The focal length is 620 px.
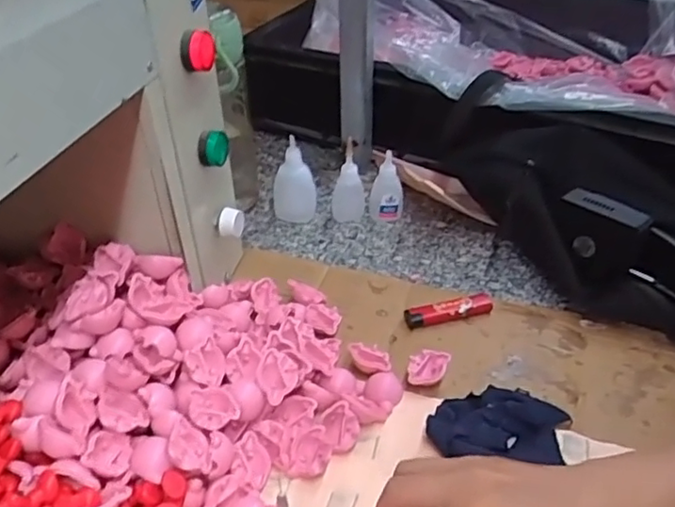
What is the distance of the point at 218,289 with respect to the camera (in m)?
0.50

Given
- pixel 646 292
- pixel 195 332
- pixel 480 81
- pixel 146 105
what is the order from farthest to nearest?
pixel 480 81
pixel 646 292
pixel 195 332
pixel 146 105

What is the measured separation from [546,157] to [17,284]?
0.48 meters

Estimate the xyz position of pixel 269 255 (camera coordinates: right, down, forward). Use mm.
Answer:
(-66, 2, 604)

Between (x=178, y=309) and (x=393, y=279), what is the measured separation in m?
0.22

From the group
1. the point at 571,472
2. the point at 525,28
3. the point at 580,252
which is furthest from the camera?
the point at 525,28

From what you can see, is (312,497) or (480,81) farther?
(480,81)

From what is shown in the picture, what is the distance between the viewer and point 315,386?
44.3 centimetres

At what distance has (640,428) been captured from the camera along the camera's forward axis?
44.7 cm

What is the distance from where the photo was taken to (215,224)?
52.3 centimetres

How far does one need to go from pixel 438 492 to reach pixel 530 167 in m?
0.34

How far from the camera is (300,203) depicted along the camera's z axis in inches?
25.73

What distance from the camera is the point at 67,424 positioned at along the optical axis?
0.38 metres

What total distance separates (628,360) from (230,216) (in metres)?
0.34

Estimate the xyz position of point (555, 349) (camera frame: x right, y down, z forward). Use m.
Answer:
(0.175, 0.077, 0.508)

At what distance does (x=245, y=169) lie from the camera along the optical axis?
66.7 cm

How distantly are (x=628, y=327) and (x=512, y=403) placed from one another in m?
0.15

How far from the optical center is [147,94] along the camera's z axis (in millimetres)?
395

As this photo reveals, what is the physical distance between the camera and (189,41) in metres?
0.43

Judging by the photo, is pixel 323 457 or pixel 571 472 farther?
pixel 323 457

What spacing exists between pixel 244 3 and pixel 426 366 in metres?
0.93

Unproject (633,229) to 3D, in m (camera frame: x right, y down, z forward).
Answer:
(0.247, -0.020, 0.531)

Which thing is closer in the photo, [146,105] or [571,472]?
[571,472]
